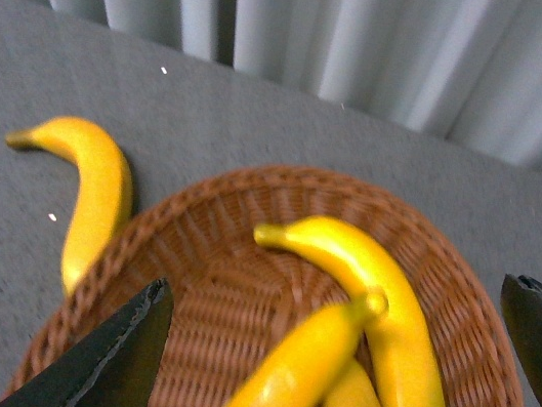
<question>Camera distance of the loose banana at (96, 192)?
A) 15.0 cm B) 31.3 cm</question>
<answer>B</answer>
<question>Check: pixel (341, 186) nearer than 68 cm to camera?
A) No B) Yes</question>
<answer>B</answer>
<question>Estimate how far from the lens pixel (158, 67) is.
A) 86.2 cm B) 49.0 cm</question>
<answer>B</answer>
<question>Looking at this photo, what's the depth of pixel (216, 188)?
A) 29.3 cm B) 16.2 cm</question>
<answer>A</answer>
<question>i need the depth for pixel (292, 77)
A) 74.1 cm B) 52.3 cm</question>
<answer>B</answer>
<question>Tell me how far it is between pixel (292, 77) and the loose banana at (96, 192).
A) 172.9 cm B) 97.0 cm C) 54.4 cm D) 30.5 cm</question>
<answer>D</answer>
